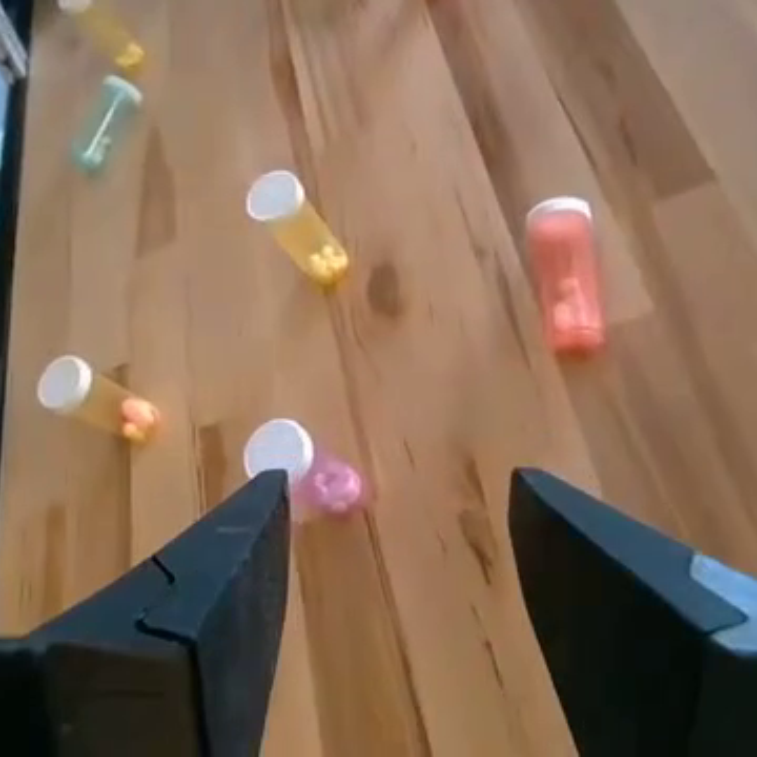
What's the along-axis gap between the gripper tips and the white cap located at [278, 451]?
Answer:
14.0 cm
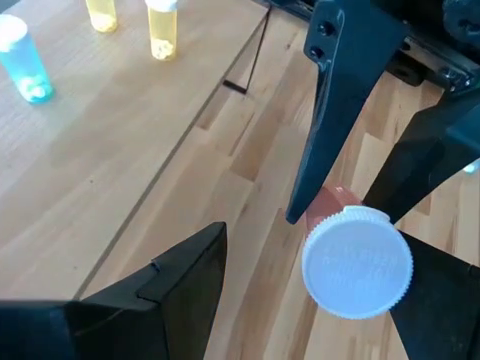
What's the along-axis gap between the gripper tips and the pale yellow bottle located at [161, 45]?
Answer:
22.2 cm
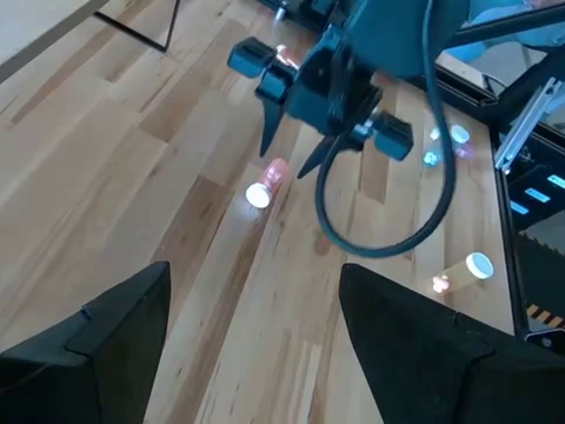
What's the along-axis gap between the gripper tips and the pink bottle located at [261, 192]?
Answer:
29.7 cm
